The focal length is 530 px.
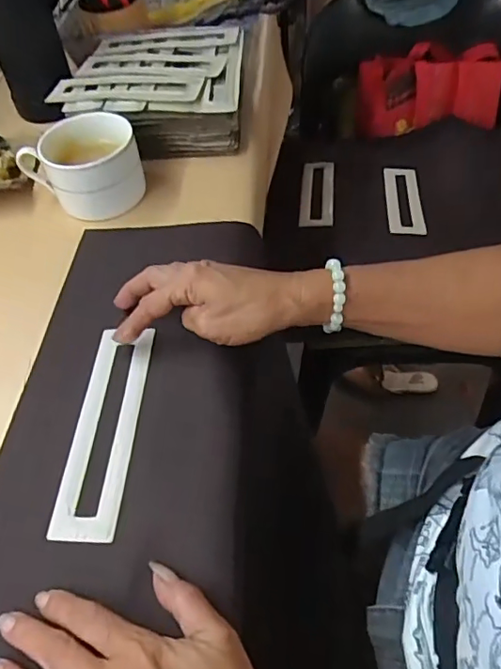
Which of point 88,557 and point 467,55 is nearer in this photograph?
point 88,557

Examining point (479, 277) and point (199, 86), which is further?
point (199, 86)

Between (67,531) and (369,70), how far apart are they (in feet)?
2.77

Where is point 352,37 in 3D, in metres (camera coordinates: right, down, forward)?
(0.170, -0.502, 0.893)

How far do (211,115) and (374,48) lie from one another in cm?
56.1

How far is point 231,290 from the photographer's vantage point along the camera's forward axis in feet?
1.13

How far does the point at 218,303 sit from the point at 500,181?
2.302 ft

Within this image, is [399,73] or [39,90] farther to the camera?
[399,73]

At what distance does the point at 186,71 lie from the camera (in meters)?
0.53

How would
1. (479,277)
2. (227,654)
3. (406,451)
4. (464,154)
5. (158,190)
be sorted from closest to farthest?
(227,654) → (479,277) → (406,451) → (158,190) → (464,154)

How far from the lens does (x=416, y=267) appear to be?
34.9 centimetres

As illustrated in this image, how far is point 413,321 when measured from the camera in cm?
35.0

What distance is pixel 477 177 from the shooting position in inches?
33.43

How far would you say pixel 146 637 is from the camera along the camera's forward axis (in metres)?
0.26

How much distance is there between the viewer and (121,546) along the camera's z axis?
0.31 m

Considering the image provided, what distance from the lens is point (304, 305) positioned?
34.0 cm

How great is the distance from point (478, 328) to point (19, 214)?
16.14 inches

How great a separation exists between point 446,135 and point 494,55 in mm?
192

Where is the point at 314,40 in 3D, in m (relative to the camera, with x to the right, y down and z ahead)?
(0.109, -0.509, 0.916)

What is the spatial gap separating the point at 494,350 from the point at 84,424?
10.98 inches

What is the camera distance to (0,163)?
51.3 centimetres

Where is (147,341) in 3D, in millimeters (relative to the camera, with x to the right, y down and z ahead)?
(-78, 5, 396)

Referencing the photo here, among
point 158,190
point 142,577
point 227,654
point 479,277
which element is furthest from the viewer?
point 158,190
